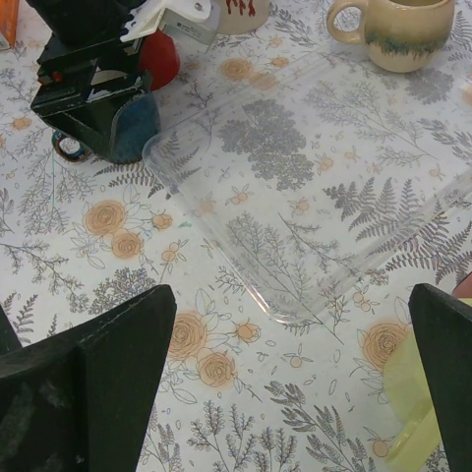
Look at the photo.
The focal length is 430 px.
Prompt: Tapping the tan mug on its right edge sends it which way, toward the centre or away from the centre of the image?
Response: Toward the centre.

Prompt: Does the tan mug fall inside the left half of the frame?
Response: No.

